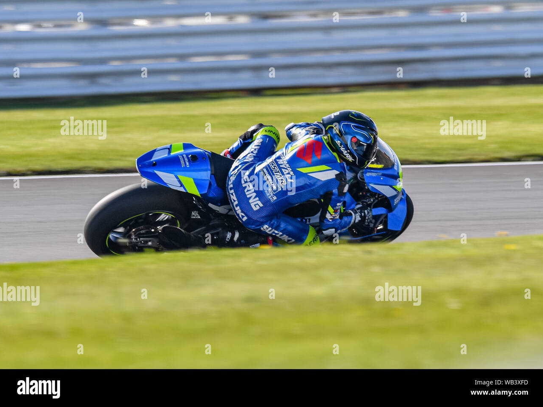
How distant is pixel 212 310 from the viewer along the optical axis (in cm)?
806

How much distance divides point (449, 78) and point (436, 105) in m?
1.93

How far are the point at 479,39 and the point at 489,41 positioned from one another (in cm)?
21

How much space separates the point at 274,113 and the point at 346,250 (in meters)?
11.9

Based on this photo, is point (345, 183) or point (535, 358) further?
point (345, 183)

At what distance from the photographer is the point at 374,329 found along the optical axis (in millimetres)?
7582

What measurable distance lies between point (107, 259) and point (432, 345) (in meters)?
3.38

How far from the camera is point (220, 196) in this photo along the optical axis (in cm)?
1010

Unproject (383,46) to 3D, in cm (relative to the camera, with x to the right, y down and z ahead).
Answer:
(209, -291, 2347)

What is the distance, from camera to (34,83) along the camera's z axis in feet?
74.4

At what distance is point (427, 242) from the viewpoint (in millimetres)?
10921

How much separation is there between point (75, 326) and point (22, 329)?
315 millimetres

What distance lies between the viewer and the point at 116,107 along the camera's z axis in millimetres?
22627

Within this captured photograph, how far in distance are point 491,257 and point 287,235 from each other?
1.60 m

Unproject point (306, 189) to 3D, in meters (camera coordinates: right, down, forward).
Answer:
(0.27, -0.11, 9.62)

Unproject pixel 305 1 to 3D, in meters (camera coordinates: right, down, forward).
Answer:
(0.64, -3.76, 23.50)

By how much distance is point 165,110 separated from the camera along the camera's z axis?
72.9 feet

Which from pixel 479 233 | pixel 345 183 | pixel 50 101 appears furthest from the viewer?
pixel 50 101

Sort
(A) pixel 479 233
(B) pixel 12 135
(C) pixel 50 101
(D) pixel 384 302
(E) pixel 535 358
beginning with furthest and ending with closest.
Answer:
(C) pixel 50 101 > (B) pixel 12 135 > (A) pixel 479 233 > (D) pixel 384 302 > (E) pixel 535 358

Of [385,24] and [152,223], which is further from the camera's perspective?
[385,24]

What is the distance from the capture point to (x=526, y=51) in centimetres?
2368

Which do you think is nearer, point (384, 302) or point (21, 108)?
point (384, 302)

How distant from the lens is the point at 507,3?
77.8 ft
